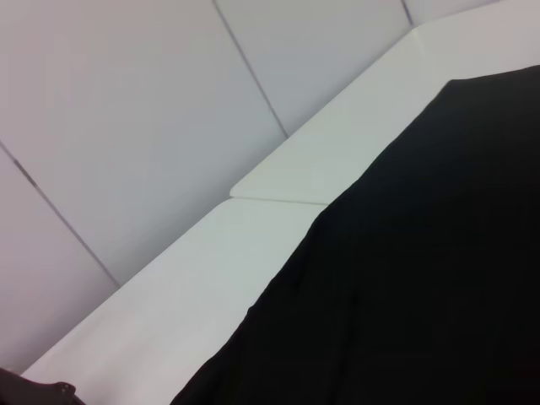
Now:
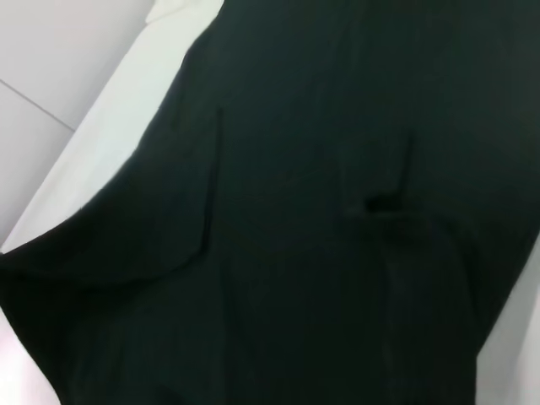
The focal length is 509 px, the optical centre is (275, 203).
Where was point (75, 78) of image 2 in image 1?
[138, 228]
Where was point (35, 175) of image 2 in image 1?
[54, 321]
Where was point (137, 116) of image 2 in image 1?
[189, 319]
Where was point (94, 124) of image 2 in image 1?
[138, 295]
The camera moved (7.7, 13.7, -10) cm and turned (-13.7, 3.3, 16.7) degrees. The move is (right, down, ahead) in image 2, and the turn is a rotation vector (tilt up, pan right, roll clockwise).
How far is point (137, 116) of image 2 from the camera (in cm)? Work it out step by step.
Same point in image 1: (189, 319)
Lens distortion: small
Without the rotation = (189, 319) rotated by (13.7, -3.3, -16.7) degrees = (181, 221)
Disparity in y = 221 - 116 = 105 px
Pixels from centre = 221 - 203 = 18 px
Depth = (focal length * move down - pixels from centre * move ahead) / disparity = (509 * 13.7 - 18 * (-10)) / 105 = (6973.3 - (-180)) / 105 = 7153.3 / 105 = 68.1 cm
